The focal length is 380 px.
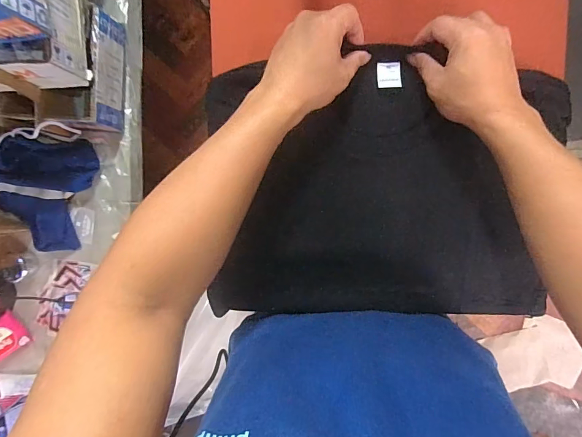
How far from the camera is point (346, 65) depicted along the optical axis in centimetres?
38.2

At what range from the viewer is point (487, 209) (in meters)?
0.412

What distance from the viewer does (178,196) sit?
306mm

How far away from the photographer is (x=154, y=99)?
4.770 feet

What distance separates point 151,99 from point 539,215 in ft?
4.689

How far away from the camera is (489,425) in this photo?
21.9cm

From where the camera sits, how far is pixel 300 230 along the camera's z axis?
0.459m

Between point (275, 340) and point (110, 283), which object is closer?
point (110, 283)

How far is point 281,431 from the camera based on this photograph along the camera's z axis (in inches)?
8.54

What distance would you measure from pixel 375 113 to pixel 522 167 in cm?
17.2

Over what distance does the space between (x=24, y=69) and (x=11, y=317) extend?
1.347ft

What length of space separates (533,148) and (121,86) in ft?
1.820

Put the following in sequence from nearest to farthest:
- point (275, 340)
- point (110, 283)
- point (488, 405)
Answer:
point (488, 405) → point (110, 283) → point (275, 340)

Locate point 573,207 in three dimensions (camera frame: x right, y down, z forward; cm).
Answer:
(22.1, -0.9, 28.2)

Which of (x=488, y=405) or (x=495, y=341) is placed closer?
(x=488, y=405)

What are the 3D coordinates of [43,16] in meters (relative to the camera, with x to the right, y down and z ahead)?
(-0.264, -0.216, 0.424)

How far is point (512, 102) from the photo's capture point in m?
0.329

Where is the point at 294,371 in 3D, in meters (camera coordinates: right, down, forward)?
(0.003, 0.119, 0.289)

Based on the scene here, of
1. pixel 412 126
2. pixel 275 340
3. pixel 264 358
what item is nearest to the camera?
pixel 264 358

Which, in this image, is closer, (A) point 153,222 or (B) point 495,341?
(A) point 153,222

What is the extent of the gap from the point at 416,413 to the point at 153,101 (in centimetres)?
146.8

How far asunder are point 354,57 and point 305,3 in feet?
0.340

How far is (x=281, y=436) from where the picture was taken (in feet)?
0.696
